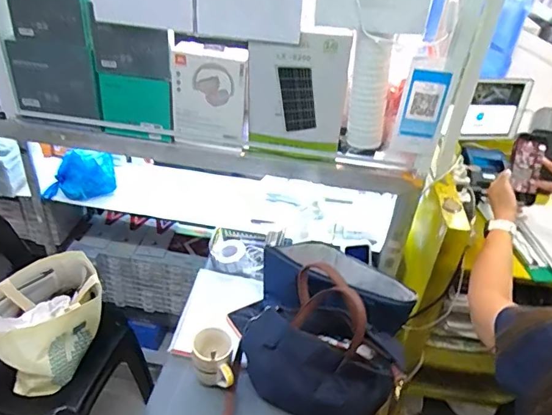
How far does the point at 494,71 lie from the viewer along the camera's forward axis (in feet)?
4.484

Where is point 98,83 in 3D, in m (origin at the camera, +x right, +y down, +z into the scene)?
(-0.406, -0.283, 1.062)

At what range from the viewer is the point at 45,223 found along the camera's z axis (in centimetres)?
138.4

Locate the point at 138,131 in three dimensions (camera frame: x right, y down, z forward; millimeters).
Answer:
(-324, -178, 1095)

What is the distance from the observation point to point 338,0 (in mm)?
899

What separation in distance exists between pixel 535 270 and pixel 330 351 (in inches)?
20.55

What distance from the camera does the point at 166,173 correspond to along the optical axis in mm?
1403

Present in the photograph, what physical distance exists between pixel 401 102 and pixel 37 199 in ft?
3.288

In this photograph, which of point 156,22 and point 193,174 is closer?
point 156,22

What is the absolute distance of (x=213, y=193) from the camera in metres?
1.398

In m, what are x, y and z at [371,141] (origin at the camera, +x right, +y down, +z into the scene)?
(0.219, -0.153, 1.089)

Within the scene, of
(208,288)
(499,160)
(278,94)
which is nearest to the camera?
(278,94)

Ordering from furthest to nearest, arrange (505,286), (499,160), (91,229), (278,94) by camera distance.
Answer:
(91,229) → (499,160) → (278,94) → (505,286)

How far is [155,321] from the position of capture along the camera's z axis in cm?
168.1

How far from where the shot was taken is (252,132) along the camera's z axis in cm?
109.2

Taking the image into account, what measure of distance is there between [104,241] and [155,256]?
17.4cm

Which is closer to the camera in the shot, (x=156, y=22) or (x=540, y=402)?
(x=540, y=402)

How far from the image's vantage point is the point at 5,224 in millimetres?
1351

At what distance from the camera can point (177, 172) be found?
1.405m

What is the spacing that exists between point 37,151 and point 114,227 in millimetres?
330

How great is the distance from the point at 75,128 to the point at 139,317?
790 mm

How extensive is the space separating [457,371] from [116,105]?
3.491 ft

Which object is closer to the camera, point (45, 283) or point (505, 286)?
point (505, 286)
